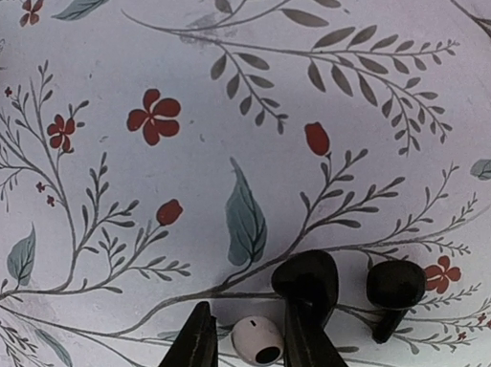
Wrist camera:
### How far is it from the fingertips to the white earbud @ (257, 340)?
Looks like 0.4in.

